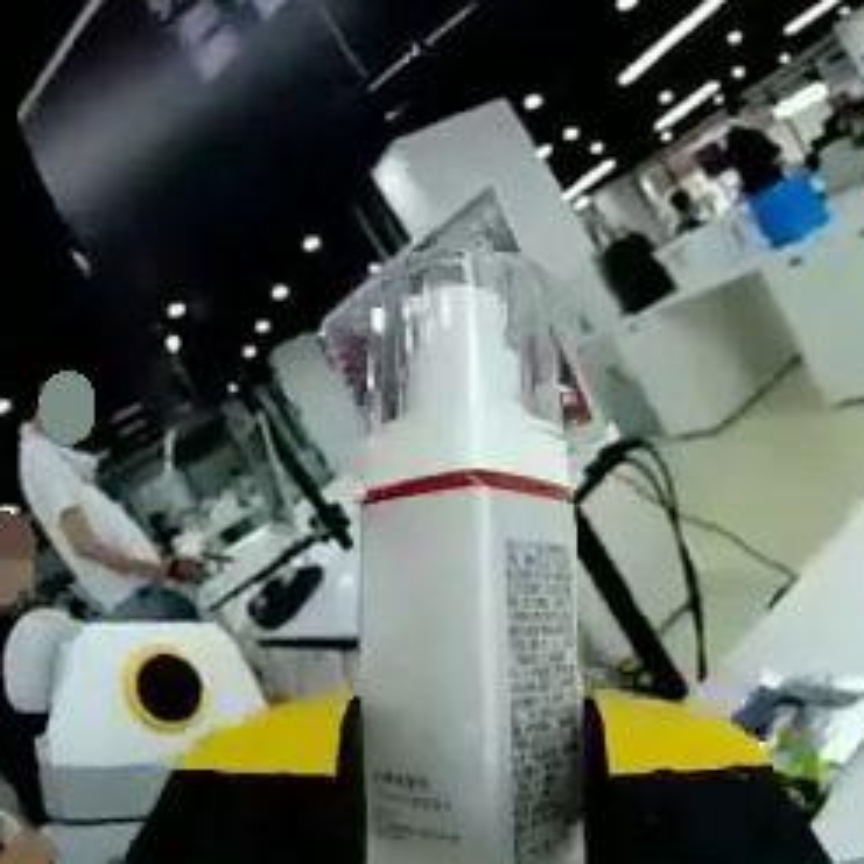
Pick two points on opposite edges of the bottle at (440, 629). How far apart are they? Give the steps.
Physical size ≈ 3.1 cm
Endpoints: (366, 634), (575, 621)
Size in pixels = √((575 − 366)² + (634 − 621)²) = 209 px
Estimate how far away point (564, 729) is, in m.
0.099
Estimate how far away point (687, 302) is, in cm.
372.9
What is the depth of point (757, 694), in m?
0.453
